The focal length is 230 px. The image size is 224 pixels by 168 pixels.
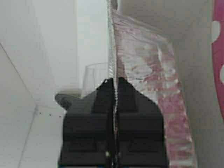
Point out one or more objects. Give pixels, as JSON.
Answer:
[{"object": "clear glass", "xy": [95, 78]}, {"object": "tray", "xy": [147, 70]}]

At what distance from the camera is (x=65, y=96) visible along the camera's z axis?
0.56 m

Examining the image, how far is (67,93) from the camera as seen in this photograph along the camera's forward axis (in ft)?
1.85
